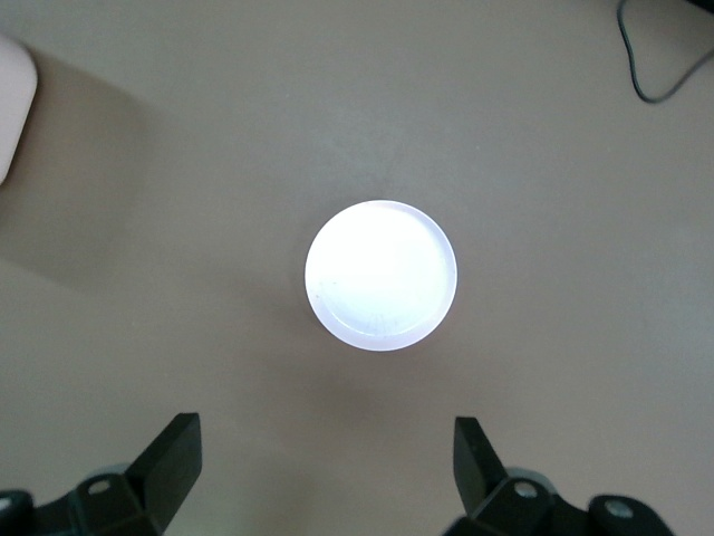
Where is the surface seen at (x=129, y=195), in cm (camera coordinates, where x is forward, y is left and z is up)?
(54.0, 28.9, 9.3)

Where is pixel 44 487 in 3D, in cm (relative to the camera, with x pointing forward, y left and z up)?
(58.6, 43.2, -29.8)

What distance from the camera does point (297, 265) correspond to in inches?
21.47

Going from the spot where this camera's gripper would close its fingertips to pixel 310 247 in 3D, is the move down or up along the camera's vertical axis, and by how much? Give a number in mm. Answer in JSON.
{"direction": "up", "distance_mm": 88}

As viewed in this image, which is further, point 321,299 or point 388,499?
point 388,499

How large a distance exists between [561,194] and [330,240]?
0.29 meters

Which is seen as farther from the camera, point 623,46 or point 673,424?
point 673,424

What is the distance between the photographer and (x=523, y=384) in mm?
556

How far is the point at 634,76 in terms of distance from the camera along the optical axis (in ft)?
1.67

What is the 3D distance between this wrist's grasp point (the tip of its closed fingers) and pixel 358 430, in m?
0.43

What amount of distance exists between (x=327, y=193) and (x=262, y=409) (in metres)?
0.29

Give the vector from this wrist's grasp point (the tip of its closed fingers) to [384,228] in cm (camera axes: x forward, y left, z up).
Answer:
(36.8, -4.1, 11.1)

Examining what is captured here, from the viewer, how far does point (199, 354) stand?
56.1cm

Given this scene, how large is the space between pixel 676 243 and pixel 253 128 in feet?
1.78

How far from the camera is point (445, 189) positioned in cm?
53.1

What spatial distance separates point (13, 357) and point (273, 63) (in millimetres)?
512

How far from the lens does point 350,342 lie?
0.54 metres

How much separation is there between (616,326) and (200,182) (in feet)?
1.82

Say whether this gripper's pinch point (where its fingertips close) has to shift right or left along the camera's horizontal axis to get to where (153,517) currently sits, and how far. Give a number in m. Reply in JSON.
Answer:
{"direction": "left", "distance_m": 0.045}

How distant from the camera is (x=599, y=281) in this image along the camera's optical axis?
0.54 m

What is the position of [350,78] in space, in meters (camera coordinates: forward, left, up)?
(0.519, 0.011, 0.230)

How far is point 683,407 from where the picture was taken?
1.821 ft

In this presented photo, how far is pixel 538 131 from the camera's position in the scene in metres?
0.52

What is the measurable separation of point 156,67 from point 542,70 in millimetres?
467
